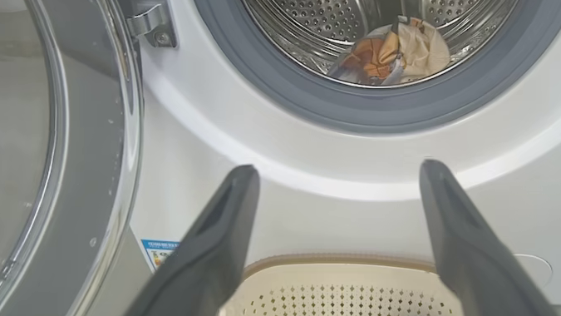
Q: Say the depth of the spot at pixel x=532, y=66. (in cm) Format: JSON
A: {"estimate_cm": 33.5}
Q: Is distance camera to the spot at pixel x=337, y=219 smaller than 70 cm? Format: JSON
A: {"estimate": true}
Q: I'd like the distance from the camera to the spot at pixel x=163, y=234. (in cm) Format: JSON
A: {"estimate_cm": 53.8}
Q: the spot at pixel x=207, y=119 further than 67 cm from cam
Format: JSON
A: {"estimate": false}
